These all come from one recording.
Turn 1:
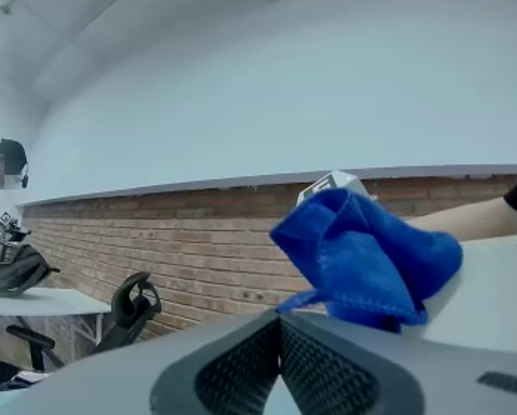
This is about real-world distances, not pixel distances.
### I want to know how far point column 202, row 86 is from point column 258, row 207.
About 782 mm, straight-line.

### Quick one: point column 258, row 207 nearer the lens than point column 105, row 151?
Yes

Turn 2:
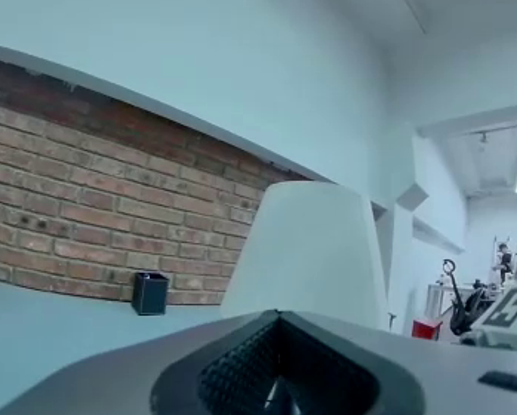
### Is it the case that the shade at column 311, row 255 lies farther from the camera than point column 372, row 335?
Yes

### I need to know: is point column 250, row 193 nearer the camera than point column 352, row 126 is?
Yes

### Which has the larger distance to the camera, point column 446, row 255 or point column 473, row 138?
Probably point column 446, row 255.

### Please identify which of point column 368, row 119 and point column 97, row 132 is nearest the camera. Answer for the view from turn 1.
I'd say point column 368, row 119.

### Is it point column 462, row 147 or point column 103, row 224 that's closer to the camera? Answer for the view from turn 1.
It looks like point column 462, row 147 is nearer.

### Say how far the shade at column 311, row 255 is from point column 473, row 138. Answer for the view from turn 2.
The distance is about 4153 mm.

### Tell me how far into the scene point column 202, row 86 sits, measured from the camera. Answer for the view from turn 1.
1165 mm, roughly.

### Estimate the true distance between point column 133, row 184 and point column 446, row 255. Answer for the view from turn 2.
It comes to 4709 mm.

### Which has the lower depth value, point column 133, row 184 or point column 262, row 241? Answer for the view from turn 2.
It looks like point column 262, row 241 is nearer.

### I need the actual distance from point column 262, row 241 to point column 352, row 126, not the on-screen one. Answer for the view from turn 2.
Close to 1396 mm.

